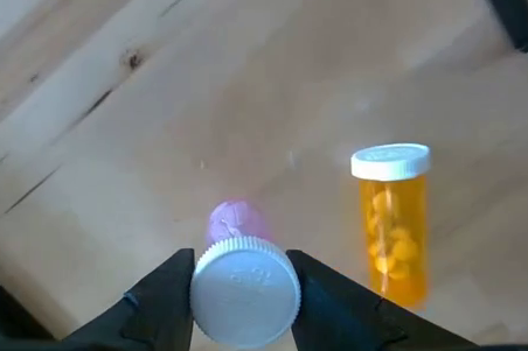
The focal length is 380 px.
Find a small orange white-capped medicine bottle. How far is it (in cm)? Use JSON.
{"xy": [391, 165], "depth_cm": 13.2}
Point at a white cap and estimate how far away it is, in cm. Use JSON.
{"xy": [244, 282], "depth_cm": 8.7}
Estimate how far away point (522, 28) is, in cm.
14.1
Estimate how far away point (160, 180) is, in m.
0.164
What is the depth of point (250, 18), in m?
0.144
